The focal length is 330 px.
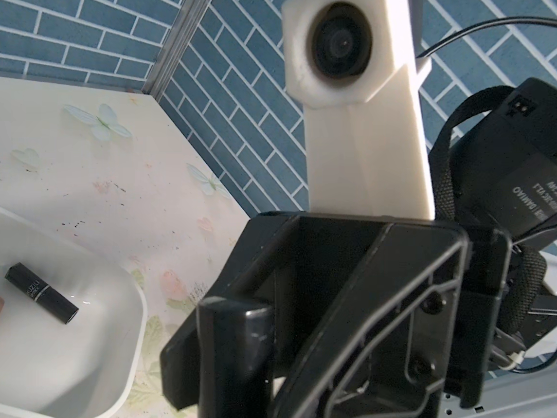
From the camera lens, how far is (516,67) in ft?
1.802

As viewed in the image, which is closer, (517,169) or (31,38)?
(517,169)

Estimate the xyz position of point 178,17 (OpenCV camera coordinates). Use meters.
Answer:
(-0.212, -0.361, 0.712)

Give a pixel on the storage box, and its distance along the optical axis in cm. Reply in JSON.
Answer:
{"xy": [60, 364], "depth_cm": 28.0}

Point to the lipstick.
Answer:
(232, 354)

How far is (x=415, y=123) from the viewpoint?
114mm

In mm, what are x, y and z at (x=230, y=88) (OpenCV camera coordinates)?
(-108, -234, 730)

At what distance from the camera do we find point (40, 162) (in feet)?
1.400

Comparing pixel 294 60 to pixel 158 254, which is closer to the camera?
pixel 294 60

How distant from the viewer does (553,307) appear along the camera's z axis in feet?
0.805

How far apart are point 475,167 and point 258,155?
0.579 metres

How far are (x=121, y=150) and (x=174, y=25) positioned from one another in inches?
11.80

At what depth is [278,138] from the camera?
2.346ft

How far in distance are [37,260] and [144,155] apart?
33.5 cm

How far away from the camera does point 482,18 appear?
1.811 ft

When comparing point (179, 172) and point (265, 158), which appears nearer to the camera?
point (179, 172)

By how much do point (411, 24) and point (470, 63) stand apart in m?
0.530

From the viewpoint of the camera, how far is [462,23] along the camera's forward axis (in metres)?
0.560

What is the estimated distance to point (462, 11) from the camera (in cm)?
55.8
